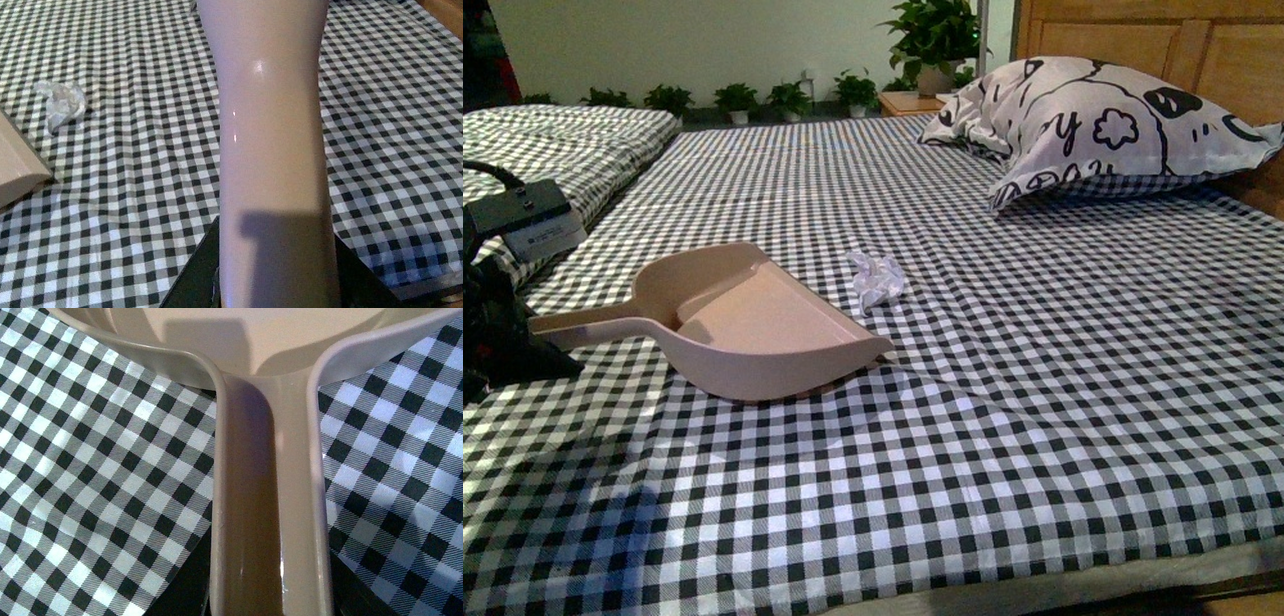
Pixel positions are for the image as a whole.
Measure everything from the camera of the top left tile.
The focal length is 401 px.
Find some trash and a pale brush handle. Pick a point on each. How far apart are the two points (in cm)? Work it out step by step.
Trash: at (62, 104), depth ≈ 53.5 cm
Pale brush handle: at (263, 98), depth ≈ 8.4 cm
Offset across the image ≈ 23.9 cm
Depth offset = 53.5 − 8.4 = 45.1 cm
Distance = √(offset across the image² + depth offset²) = √(23.9² + 45.1²) = 51.0 cm
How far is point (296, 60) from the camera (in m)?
0.088
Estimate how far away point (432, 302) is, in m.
0.424
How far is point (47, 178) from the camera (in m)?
0.449
